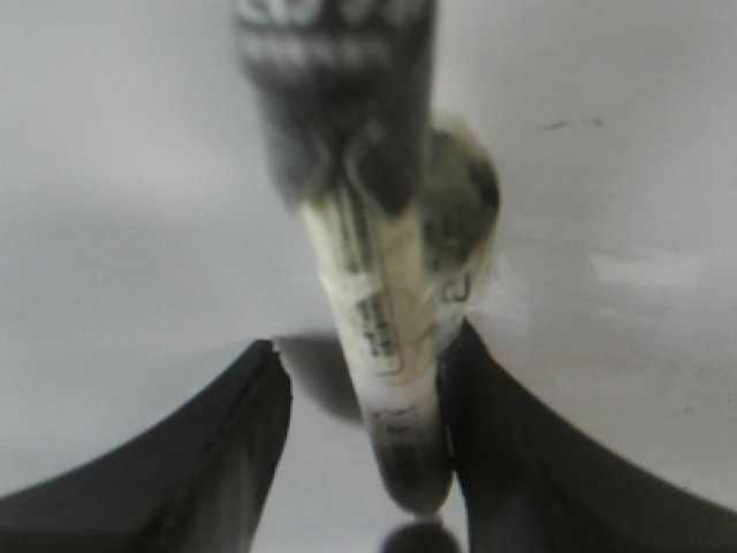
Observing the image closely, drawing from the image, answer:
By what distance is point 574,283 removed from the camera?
0.371 ft

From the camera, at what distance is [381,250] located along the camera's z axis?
0.09 meters

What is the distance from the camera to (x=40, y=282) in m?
0.12

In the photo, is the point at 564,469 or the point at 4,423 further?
the point at 4,423

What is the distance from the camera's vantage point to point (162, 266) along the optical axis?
0.11 metres

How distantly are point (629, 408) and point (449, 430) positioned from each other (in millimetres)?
52

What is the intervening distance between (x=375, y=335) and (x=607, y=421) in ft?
0.25

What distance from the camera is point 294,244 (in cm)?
11.0

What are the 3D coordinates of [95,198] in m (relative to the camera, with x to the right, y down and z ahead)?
(-0.051, -0.010, 0.105)

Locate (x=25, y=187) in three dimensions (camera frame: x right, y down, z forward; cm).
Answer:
(-6.3, -1.2, 10.4)

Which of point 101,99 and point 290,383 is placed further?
point 290,383

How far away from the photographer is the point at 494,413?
0.290 ft

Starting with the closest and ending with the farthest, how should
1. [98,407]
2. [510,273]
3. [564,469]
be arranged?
[564,469], [510,273], [98,407]

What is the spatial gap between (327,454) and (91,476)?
88 millimetres

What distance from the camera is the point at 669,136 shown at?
94 millimetres

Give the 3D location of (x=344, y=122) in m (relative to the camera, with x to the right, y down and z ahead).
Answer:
(-0.003, -0.018, 0.079)

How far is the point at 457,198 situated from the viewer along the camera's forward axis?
0.296ft

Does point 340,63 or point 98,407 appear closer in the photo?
point 340,63

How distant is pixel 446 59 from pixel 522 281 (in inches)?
1.88

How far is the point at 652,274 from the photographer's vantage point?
0.364 ft

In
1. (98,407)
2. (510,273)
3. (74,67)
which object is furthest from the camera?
(98,407)

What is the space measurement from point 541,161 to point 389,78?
34 mm
